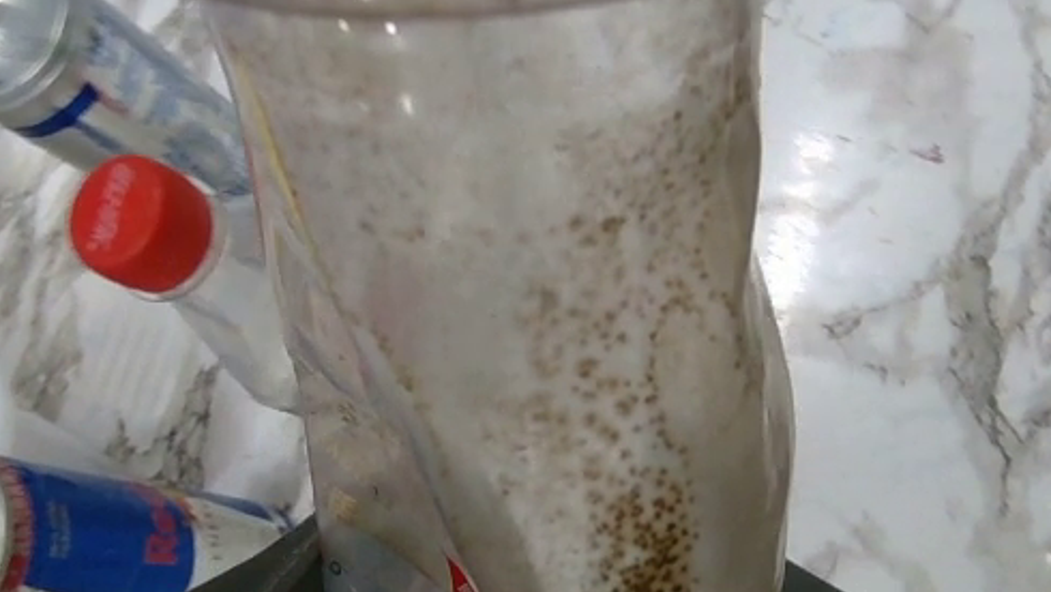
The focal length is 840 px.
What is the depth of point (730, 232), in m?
0.062
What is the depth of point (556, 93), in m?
0.054
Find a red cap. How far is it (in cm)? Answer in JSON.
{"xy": [140, 217], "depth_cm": 18.8}
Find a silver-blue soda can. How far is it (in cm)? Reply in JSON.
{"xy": [50, 61], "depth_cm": 24.7}
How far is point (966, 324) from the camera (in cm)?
28.0
